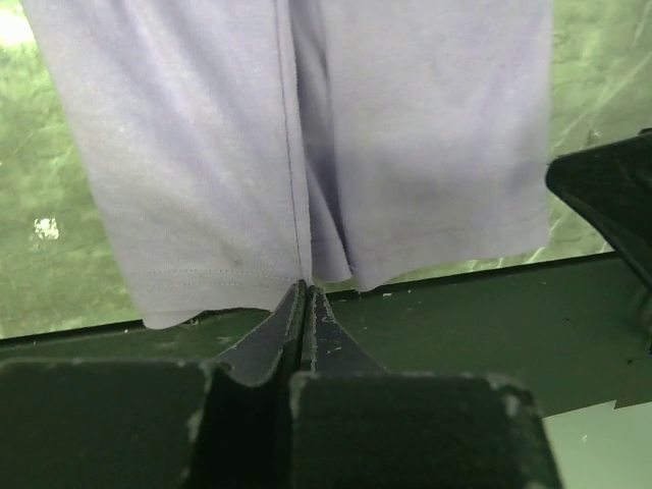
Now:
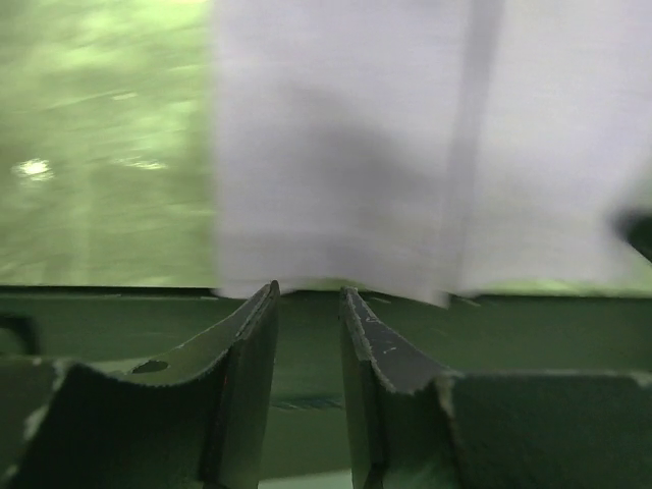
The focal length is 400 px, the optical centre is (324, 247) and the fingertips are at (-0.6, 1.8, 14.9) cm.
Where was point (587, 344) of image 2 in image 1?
[525, 316]
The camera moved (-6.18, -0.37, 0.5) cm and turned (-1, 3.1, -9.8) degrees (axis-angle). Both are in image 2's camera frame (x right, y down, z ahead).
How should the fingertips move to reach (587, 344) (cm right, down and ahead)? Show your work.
Match in image 1: (525, 316)
Lens distortion: small
Corrected for the turn = (525, 316) rotated by (1, -3.1, 9.8) degrees = (485, 338)
Shift in x = 485 − 587 = -102 px
Pixels from centre = 485 − 324 = 161 px
Depth = (focal length × move right − pixels from centre × move ahead) / shift = (400 × (-6.18) − 161 × 0.5) / (-102) = (-2472 − 80.5) / (-102) = -2552.5 / (-102) = 25.0 cm
Right of the camera ≈ 16.7 cm
Down from the camera ≈ 6.2 cm
Offset = (right, down, depth) − fingertips = (16.7, 6.2, 25.0) − (-0.6, 1.8, 14.9) = (17.3, 4.4, 10.1) cm
Between the fingers? no
